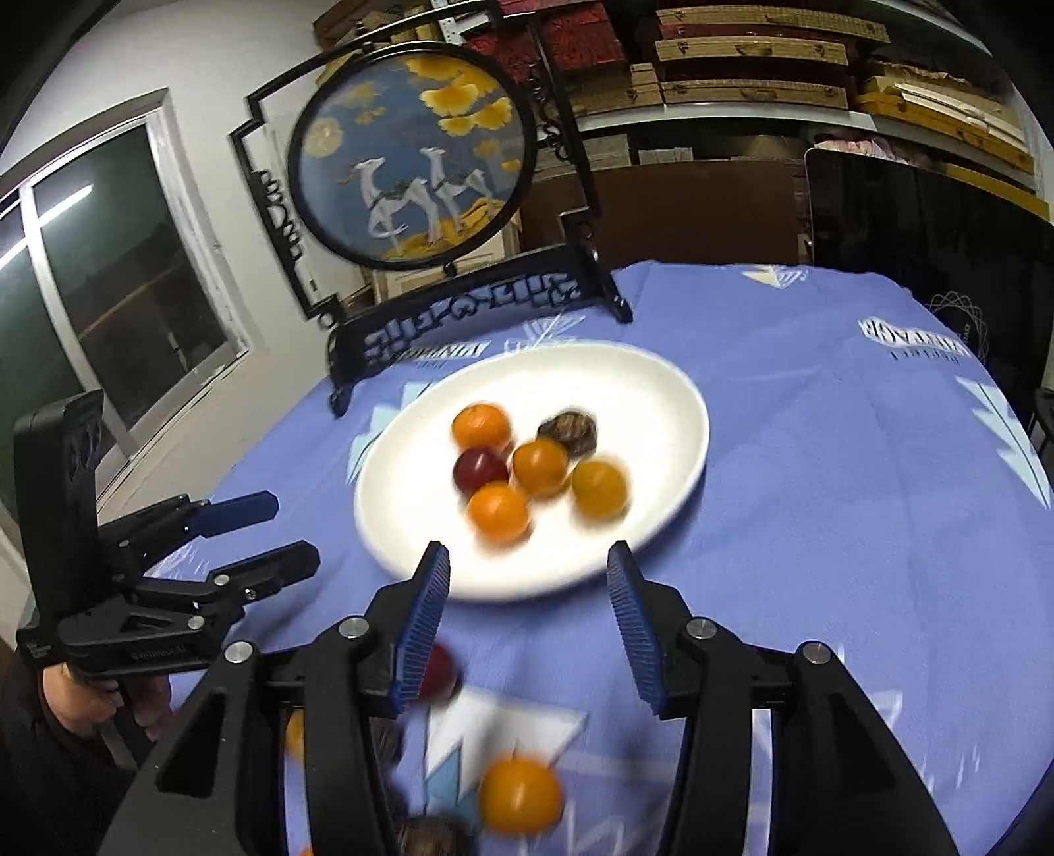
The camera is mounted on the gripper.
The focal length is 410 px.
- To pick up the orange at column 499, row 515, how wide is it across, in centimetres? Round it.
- approximately 3 cm
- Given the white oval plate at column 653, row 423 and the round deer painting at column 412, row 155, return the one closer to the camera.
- the white oval plate
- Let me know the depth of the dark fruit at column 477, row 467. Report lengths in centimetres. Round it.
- approximately 26 cm
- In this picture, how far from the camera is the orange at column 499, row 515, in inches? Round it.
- approximately 9 in
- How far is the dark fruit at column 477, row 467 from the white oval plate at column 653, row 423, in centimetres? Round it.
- approximately 13 cm
